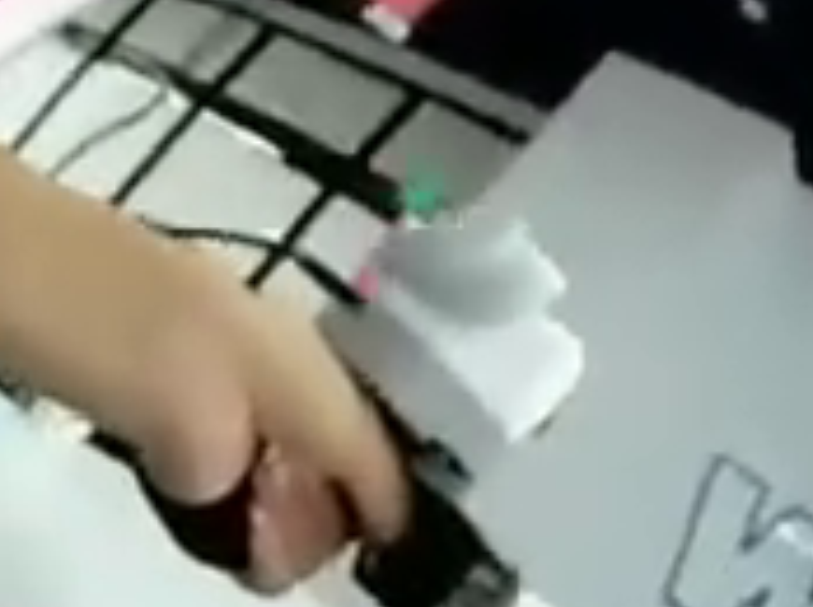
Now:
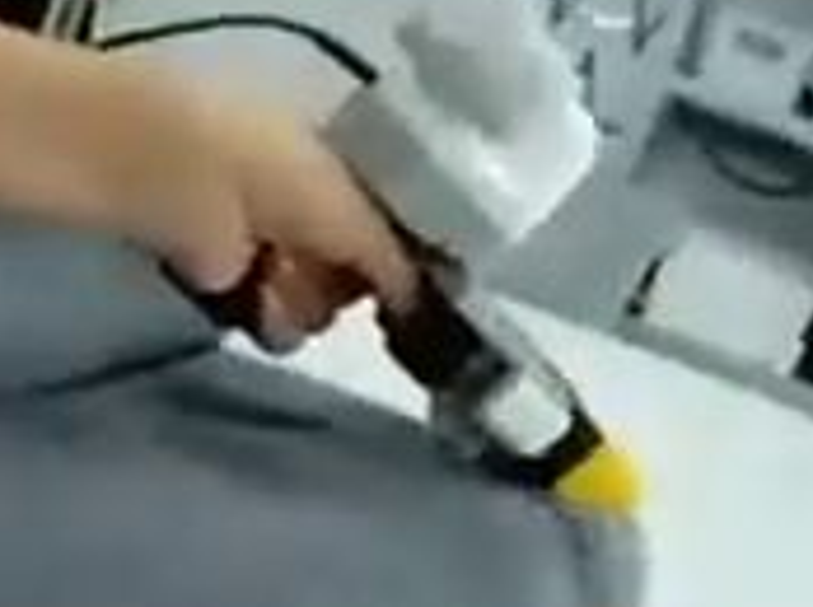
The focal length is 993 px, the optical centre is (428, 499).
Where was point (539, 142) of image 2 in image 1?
moved
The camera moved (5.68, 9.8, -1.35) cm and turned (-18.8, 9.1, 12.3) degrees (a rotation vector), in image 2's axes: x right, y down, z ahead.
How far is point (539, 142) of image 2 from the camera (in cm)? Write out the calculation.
Same point in image 1: it moved, so can't triangulate
Depth ~ 29.4 cm
